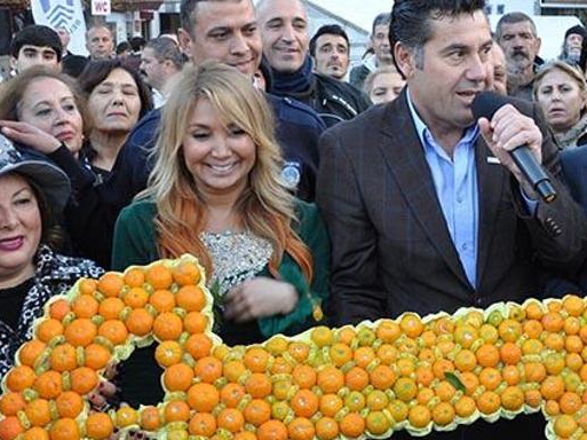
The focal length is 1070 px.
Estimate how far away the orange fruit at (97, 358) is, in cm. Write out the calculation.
Edge pixels: (84, 356), (111, 356)
Actual size ≈ 7.5 cm
Size in the image = 111 - 84 = 27 px
Distance = focal length × actual size / size in the image = 1070 × 7.5 / 27 = 297.2 cm
